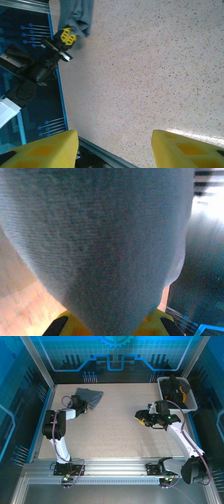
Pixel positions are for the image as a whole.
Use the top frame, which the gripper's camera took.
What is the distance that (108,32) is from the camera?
378 mm

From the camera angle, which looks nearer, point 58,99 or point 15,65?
point 15,65

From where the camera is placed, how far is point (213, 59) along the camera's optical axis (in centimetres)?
20.1

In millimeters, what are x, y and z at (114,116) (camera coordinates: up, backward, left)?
(-90, -405, -7)

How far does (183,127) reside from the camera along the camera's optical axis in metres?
0.250

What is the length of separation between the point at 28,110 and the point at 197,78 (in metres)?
0.778

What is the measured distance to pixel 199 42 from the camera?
212 mm

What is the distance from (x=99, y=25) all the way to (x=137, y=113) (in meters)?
0.274

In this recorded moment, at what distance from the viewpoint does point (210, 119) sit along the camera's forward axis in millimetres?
214

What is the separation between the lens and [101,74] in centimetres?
43.1

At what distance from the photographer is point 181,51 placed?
23.5 centimetres

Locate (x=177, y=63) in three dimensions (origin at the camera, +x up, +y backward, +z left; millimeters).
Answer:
(38, -243, -116)

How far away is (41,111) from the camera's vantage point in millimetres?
753

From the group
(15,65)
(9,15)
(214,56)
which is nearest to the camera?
(214,56)

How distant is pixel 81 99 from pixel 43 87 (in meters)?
0.334

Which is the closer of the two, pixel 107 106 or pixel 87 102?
pixel 107 106
